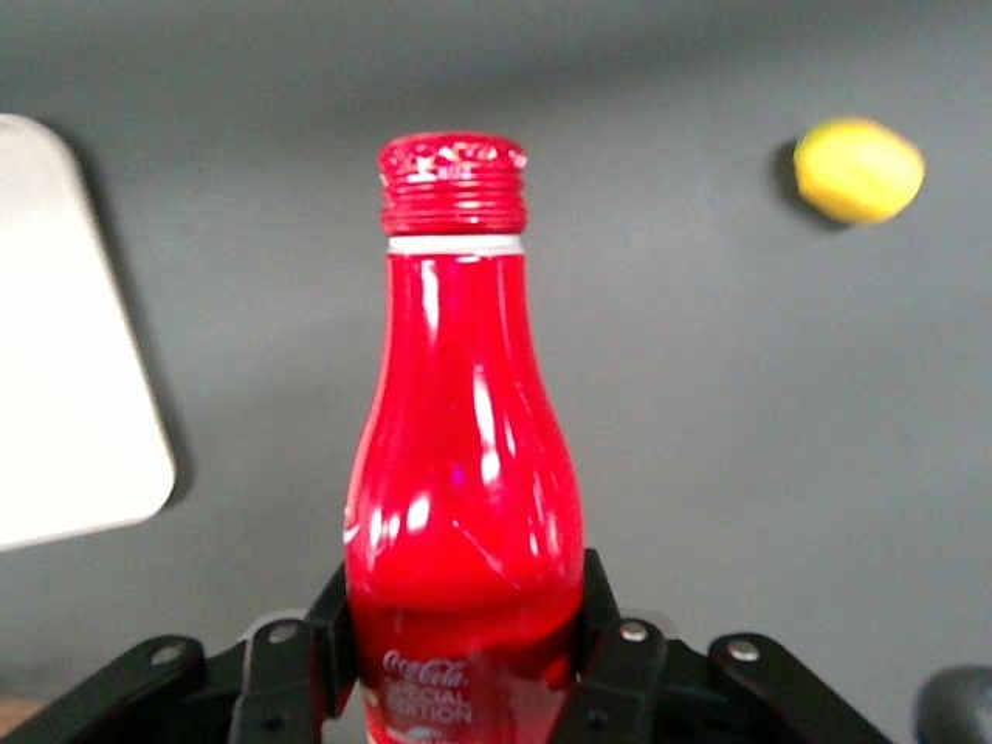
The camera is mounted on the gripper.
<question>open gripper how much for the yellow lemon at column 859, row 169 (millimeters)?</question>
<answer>80 mm</answer>
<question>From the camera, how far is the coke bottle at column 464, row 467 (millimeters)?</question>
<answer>120 mm</answer>
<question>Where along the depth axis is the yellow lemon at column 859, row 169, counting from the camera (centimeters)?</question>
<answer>36.9 cm</answer>
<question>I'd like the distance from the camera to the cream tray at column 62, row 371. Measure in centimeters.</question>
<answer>39.7 cm</answer>
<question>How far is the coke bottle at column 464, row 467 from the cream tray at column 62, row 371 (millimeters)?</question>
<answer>400 mm</answer>
